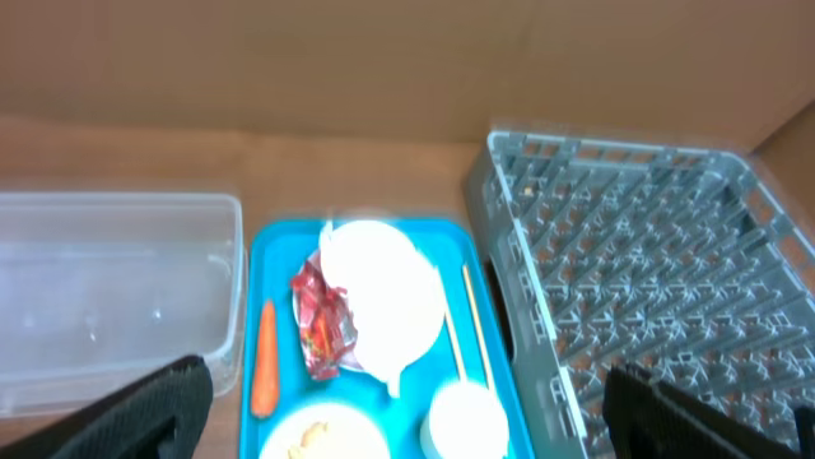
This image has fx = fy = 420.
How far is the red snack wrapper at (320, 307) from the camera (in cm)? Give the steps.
Real size ~ 13.7 cm
Endpoints: (309, 260), (337, 375)
Size in pixels = sqrt((337 - 309)**2 + (375 - 260)**2) = 118 px
Depth = focal length * real size / size in pixels = 420 * 13.7 / 118 = 48.8 cm
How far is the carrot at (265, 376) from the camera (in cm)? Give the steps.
Real size ~ 12.2 cm
Endpoints: (265, 305), (265, 416)
Size in pixels = 416 - 305 = 111 px
Depth = focal length * real size / size in pixels = 420 * 12.2 / 111 = 46.2 cm
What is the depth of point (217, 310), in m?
0.479
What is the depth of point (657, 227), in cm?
69.5
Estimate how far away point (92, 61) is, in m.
0.527
